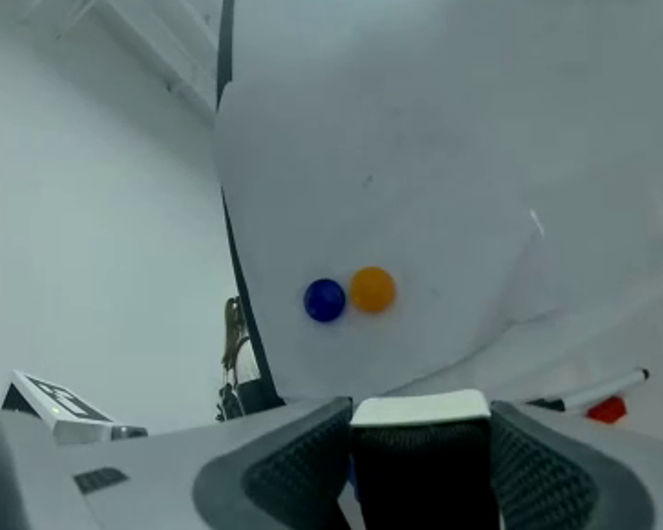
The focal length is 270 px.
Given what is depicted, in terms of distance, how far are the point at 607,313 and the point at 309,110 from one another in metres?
0.296

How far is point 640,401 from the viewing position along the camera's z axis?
0.104 metres

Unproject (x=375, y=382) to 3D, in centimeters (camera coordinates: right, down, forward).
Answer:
(2.7, 8.0, 17.8)

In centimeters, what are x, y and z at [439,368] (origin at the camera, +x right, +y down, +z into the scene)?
(6.8, 6.9, 16.5)

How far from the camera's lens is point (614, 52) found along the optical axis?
151 mm

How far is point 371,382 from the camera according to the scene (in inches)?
7.03

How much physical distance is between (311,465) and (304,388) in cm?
11.1

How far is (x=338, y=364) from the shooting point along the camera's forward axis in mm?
189

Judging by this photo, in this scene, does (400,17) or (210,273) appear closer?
(400,17)

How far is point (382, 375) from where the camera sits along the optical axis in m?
0.177

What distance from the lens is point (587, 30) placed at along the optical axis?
0.546ft

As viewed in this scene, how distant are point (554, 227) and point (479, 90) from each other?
139mm

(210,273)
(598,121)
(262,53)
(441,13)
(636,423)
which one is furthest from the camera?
(210,273)

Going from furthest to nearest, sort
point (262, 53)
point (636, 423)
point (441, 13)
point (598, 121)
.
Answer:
point (262, 53) > point (441, 13) > point (598, 121) > point (636, 423)

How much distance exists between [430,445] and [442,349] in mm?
89

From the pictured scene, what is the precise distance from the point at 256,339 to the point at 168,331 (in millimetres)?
1616

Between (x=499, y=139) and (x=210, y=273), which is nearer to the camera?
(x=499, y=139)

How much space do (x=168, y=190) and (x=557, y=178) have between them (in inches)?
92.33

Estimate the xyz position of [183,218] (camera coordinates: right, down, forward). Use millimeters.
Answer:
(-1120, -339, 2078)

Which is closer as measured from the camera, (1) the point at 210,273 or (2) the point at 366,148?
(2) the point at 366,148

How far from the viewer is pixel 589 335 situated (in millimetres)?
131

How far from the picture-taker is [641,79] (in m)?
0.136

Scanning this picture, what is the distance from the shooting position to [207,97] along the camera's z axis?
2134mm
